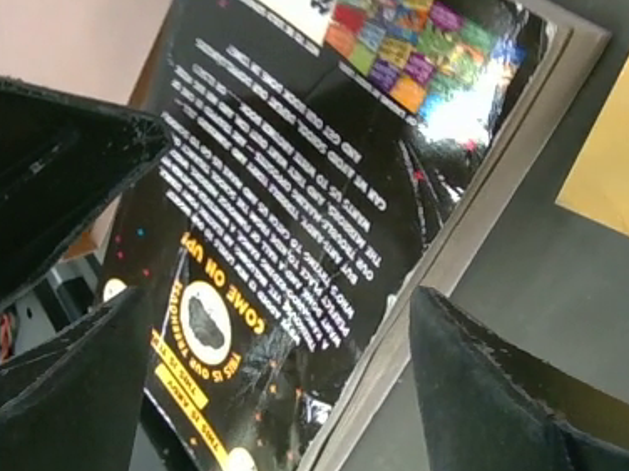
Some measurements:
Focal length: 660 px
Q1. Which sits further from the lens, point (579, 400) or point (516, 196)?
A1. point (516, 196)

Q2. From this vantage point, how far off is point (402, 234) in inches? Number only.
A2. 6.4

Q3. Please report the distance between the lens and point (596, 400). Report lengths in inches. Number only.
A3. 3.4

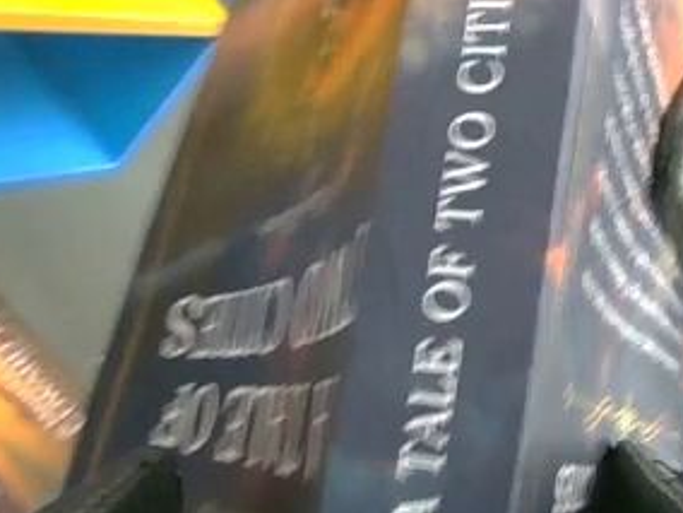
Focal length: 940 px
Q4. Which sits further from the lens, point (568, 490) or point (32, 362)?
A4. point (32, 362)

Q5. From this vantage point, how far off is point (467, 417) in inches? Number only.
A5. 4.2

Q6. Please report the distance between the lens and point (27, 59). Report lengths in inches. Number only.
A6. 24.9

